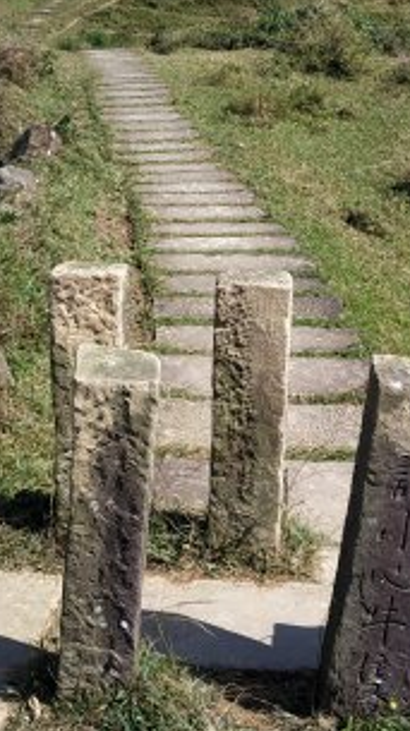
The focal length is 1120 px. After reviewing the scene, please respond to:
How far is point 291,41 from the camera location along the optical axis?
17325 mm

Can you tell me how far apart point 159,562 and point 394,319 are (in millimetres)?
3449

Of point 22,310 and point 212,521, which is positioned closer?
point 212,521

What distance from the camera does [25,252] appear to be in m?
7.50

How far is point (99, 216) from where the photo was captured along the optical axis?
349 inches

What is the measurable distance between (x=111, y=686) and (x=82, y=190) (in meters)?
6.57

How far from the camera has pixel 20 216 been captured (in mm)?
8237

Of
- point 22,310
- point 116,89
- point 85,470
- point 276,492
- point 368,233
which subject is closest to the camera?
point 85,470

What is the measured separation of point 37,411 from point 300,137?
777 cm

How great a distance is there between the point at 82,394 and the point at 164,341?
3.49 m

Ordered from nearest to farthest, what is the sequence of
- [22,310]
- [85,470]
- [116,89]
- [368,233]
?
[85,470] → [22,310] → [368,233] → [116,89]

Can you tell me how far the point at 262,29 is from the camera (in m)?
20.0

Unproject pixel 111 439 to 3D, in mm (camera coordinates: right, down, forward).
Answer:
(-257, 202, 3107)

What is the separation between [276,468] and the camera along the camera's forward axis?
4142 mm

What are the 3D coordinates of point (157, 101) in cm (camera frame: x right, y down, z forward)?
(-62, -341, 1431)

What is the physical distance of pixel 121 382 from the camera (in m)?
3.06

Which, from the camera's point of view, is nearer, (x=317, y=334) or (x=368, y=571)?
(x=368, y=571)

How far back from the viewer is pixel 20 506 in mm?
4525

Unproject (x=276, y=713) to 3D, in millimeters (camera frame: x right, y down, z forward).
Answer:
(216, 1040, 3467)

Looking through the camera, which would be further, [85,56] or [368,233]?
[85,56]

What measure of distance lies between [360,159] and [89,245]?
4464 millimetres

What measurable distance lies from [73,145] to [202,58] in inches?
295

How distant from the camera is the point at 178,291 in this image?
24.2 ft
